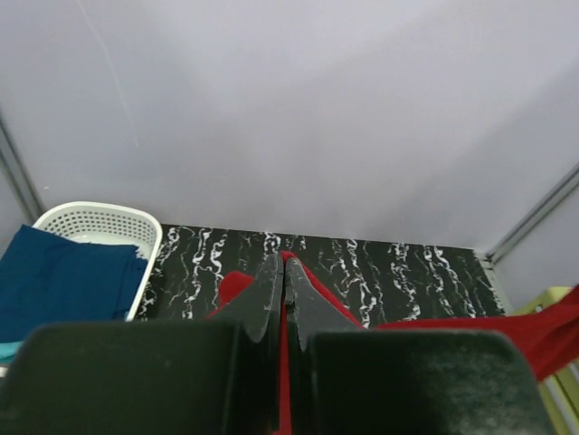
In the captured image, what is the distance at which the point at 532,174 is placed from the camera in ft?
2.655

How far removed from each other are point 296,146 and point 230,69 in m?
0.196

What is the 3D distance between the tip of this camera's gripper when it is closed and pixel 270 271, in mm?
29

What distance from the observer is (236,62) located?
1.883ft

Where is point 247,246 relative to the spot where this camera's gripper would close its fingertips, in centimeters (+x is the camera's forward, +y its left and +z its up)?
(71.2, 10.4, -4.2)

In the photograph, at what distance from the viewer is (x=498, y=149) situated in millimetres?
747

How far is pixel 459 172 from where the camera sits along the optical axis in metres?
0.789

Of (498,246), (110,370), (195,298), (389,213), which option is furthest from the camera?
(498,246)

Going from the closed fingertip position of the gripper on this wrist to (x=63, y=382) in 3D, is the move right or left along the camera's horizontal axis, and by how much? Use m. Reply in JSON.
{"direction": "left", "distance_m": 0.018}

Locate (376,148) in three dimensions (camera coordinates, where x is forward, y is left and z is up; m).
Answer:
(0.723, -0.176, 0.149)

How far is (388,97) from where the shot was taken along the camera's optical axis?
0.640 m

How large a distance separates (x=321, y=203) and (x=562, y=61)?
518 mm

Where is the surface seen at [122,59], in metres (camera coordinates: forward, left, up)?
(0.556, 0.268, 0.257)

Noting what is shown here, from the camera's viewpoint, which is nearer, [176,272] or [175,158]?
[175,158]

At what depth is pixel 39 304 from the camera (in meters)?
0.582

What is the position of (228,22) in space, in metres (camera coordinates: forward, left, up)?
(0.528, 0.094, 0.299)

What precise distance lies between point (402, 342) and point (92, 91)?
2.290ft

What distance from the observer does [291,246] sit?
2.915ft

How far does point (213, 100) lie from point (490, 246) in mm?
866

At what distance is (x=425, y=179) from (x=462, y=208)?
6.48 inches

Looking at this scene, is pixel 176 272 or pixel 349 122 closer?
pixel 349 122

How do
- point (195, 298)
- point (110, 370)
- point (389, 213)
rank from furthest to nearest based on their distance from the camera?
point (389, 213) → point (195, 298) → point (110, 370)

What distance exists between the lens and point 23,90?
22.94 inches

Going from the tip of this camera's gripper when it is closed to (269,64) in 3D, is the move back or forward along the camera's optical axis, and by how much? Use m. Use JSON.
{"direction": "forward", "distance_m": 0.431}

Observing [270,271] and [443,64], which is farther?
[443,64]

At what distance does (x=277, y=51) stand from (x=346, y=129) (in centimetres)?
20.1

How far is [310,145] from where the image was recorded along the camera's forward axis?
708 millimetres
